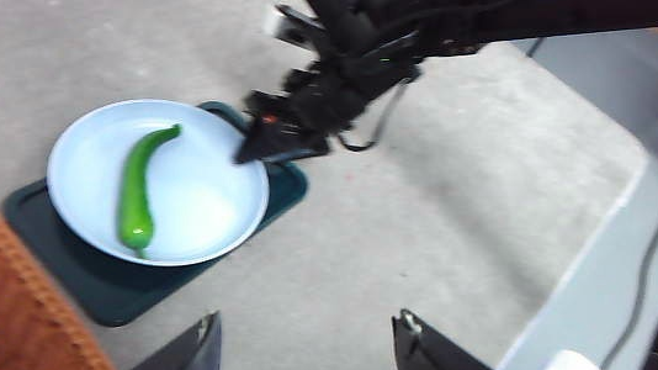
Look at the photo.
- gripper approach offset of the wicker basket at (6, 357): 245 millimeters
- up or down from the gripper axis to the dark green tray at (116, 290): down
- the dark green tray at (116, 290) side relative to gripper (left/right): left
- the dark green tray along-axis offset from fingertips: 310 millimeters
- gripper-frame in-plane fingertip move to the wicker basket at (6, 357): 228 millimeters to the left; 176 millimeters down
